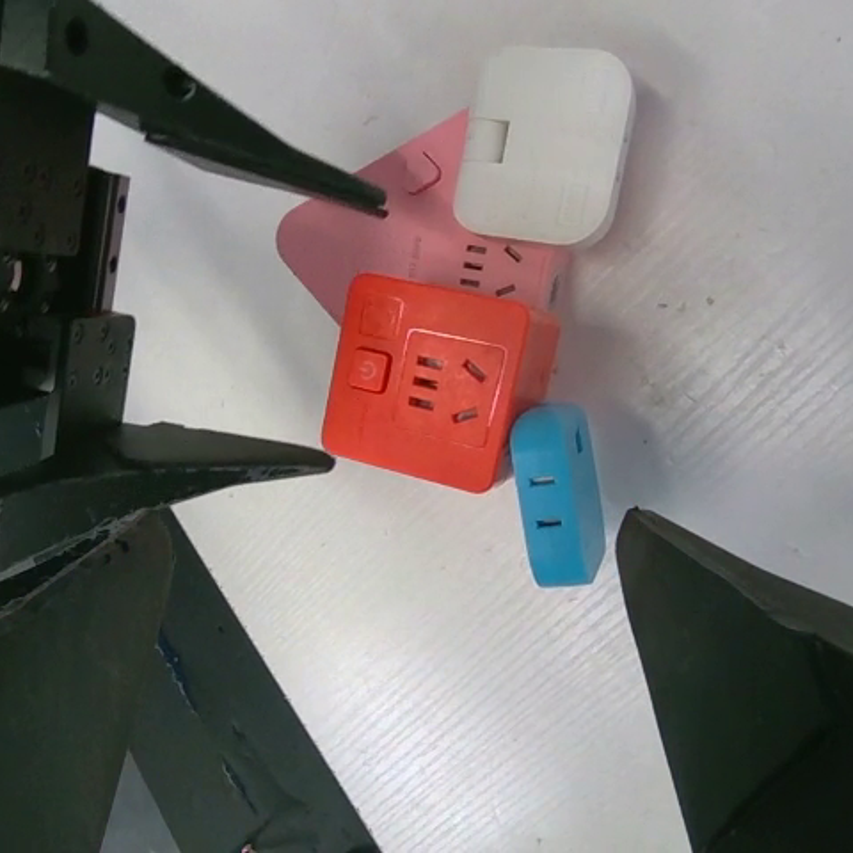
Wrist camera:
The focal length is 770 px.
From the spot where the gripper fingertips meet, where is the pink power strip? I want three numbers in millimetres, along the camera axes x right, y down, z forward. -> [-25, -93, 158]
Could you estimate how far the red cube socket is from the gripper's fingertips in each direction? Please give signed x, y, z in millimetres, where the axes are x right, y down, z forward. -> [15, -43, 83]
Give the 3D coordinates of the white plug relative to the camera origin, in millimetres, with the axis convention x right, y down, z forward. -> [51, -113, 256]
